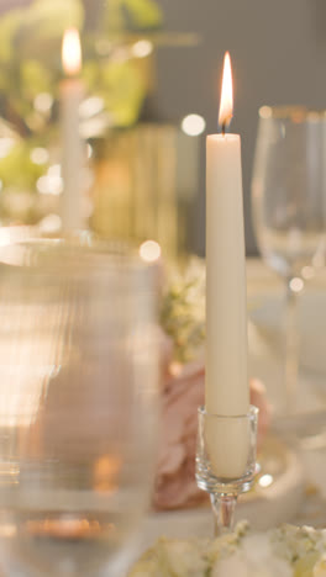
From the viewpoint of this photo, the candle flame @ 226,94 is 27 in away.
Lengthwise, the candle flame @ 226,94 comes in at around 2 in.
Along the camera's viewing axis, the glass candlestick holder is 25 in out.
